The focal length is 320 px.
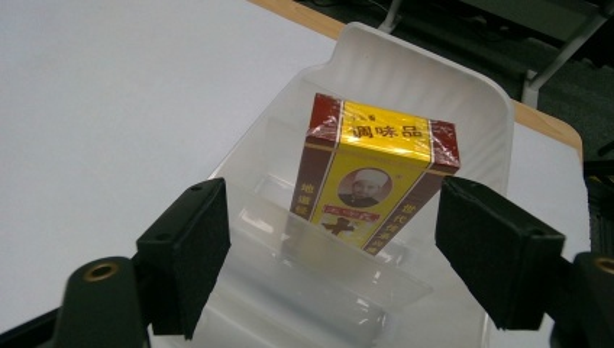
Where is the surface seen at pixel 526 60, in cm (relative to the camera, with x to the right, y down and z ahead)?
(117.2, -60.5, 166.5)

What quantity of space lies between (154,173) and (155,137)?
0.115ft

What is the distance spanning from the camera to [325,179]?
0.136 m

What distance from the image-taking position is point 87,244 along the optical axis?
7.94 inches

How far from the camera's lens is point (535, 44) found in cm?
177.7

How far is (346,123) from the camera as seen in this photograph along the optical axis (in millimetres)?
121

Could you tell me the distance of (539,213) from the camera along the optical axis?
275 millimetres

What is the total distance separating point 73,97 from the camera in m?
0.261

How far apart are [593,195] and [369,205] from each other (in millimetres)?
1478

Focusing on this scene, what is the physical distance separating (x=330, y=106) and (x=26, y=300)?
20.5cm

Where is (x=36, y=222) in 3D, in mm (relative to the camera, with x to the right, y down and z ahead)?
(-176, 32, 204)

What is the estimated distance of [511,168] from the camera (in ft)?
0.987

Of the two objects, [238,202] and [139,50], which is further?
[139,50]

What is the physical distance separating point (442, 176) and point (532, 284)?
6.1 cm

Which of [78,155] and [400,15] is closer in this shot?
[78,155]

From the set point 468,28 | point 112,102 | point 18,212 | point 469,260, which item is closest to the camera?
point 469,260

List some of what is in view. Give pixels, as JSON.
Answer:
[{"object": "clear plastic bin", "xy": [464, 102]}]

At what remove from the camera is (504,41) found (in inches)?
68.38
